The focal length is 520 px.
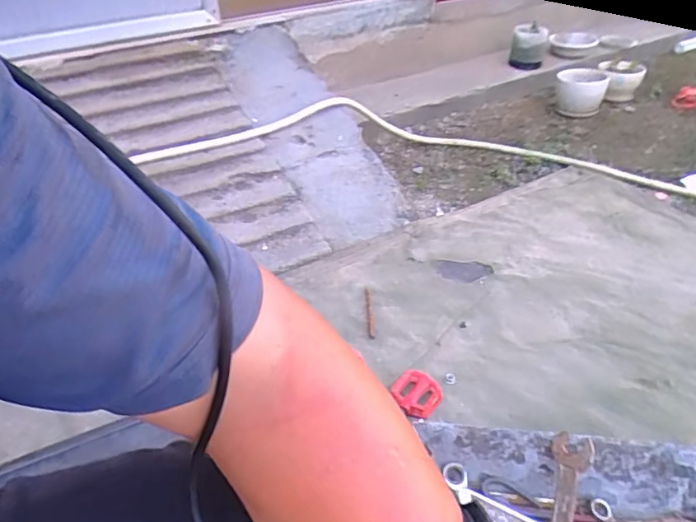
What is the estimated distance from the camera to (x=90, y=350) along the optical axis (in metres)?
0.185

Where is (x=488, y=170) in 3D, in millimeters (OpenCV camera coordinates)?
(380, -243, 1407)

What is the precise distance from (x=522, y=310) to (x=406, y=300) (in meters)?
0.232

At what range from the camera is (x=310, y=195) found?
1304 millimetres

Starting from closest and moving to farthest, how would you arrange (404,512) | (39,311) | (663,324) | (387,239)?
(39,311), (404,512), (663,324), (387,239)

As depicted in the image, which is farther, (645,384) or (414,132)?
(414,132)

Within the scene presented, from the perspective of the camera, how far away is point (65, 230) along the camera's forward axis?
172 millimetres

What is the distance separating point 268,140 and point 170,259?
124.6cm

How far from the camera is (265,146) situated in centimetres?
140.5

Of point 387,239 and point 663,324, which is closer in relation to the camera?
point 663,324

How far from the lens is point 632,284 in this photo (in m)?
1.073

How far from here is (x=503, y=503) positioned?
28.75 inches

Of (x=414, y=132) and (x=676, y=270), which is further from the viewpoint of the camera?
(x=414, y=132)

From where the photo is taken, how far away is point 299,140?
145.6 centimetres

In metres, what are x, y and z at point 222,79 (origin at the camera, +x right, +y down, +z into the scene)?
(-0.421, -0.611, 1.754)

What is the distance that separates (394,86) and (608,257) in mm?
930

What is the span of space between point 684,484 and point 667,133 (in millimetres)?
1080

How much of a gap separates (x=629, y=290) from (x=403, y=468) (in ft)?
3.250

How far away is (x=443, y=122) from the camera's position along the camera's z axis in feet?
5.278

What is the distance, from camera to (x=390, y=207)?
1308mm

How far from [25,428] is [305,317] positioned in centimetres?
89.0

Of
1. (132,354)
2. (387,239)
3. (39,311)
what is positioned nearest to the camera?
(39,311)

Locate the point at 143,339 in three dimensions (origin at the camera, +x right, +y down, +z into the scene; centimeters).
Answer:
(-7.5, 2.9, 19.2)
